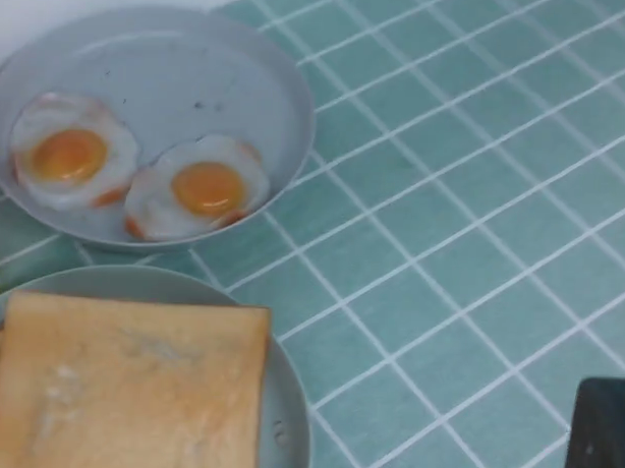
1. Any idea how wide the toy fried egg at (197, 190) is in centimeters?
approx. 8.2 cm
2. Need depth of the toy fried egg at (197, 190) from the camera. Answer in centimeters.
approx. 50.9 cm
